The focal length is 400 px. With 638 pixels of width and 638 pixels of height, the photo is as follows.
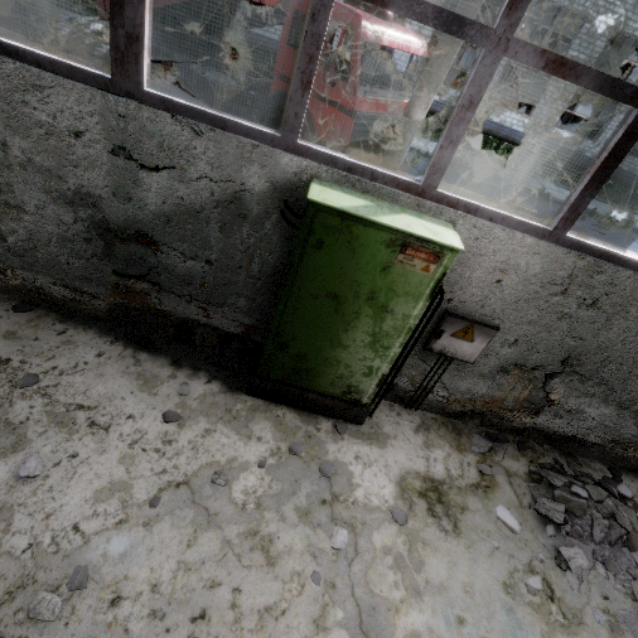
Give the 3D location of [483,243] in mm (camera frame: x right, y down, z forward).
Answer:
(1557, -713, 3780)

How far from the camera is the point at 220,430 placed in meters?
4.23

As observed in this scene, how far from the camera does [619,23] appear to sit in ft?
67.7

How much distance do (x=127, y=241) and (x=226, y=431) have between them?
2202 mm

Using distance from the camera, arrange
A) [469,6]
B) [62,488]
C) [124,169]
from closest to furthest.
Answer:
[62,488] → [124,169] → [469,6]

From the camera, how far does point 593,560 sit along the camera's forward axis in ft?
14.3

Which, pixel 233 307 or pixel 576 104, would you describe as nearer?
pixel 233 307

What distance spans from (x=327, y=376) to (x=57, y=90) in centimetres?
353

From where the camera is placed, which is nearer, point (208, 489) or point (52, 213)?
point (208, 489)

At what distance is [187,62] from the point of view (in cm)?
1042

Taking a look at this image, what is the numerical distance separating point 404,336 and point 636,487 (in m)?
4.25

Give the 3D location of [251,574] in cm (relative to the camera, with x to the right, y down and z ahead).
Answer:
(-55, 208, 335)

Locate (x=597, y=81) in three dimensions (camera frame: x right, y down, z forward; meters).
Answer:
(2.07, -1.77, 2.94)

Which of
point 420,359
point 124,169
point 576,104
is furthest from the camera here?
point 576,104

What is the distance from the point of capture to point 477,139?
2248 centimetres

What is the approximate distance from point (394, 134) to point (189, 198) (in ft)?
20.2

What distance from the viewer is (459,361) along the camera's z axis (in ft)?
15.5

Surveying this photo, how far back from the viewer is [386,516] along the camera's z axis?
160 inches

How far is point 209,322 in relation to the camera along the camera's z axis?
4.69 meters

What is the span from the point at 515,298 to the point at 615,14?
2629 centimetres

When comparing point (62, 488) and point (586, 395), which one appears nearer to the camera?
point (62, 488)

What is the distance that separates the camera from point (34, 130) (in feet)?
11.5

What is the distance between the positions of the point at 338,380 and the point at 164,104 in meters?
3.07
